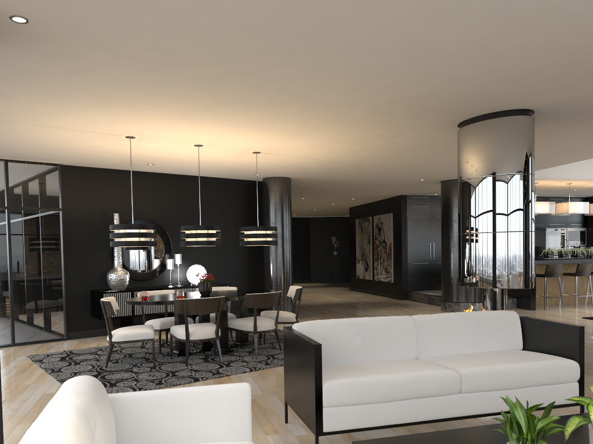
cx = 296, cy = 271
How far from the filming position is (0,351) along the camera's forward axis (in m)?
7.16

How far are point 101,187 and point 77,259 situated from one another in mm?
1234

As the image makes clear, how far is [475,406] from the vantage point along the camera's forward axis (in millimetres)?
3448

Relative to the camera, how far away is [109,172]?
27.4 ft

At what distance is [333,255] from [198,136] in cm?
1499

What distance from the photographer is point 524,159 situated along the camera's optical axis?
5.24m

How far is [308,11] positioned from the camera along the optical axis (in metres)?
3.01

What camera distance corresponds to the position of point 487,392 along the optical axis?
3.48 m

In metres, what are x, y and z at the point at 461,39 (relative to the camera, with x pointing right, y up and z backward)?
(1.11, 1.57, -3.45)

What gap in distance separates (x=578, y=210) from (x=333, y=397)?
405 inches

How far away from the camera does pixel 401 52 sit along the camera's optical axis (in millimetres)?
3659

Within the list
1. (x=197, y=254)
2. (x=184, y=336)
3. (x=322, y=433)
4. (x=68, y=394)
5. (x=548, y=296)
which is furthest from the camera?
(x=548, y=296)

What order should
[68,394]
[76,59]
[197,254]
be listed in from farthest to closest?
[197,254] > [76,59] > [68,394]

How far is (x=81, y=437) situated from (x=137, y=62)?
10.2 feet

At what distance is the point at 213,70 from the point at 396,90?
5.37ft

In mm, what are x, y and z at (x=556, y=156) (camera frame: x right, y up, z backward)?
(4088, 1797, -8047)

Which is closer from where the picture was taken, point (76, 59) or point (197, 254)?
point (76, 59)

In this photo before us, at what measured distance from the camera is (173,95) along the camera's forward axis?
4.57m

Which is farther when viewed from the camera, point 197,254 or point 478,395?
point 197,254

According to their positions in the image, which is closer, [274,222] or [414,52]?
[414,52]

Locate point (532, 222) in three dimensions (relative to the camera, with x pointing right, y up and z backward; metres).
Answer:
(2.45, 0.50, -5.30)

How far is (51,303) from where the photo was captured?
7.86 meters

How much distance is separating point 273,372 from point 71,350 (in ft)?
10.7
